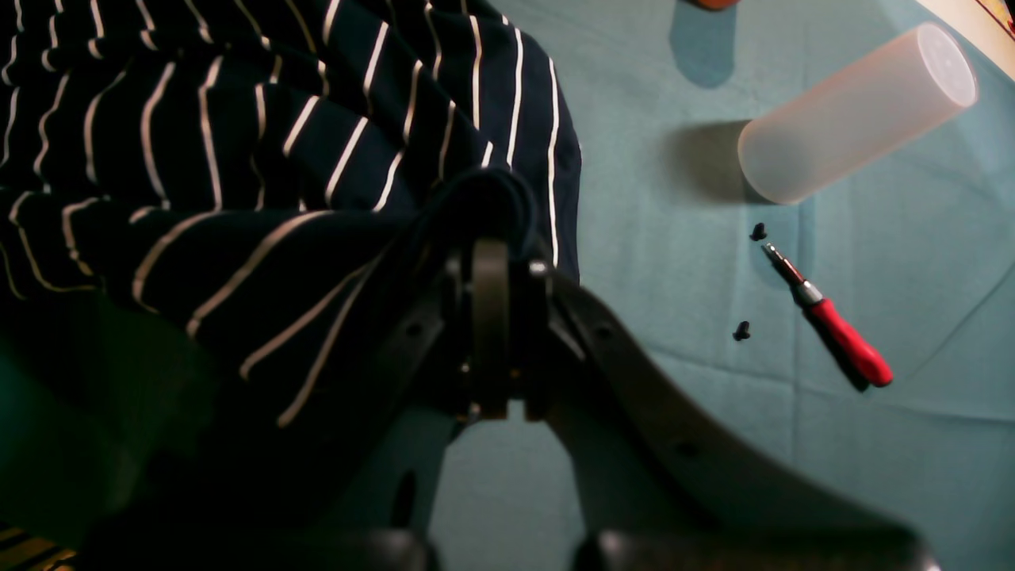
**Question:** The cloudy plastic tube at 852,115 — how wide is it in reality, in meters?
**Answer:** It measures about 0.069 m.

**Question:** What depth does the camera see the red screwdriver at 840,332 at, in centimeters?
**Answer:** Estimated at 35.8 cm.

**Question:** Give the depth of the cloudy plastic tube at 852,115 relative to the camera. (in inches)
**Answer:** Its depth is about 11.7 in.

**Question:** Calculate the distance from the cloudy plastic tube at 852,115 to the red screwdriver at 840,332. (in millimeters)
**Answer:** My estimate is 172 mm.

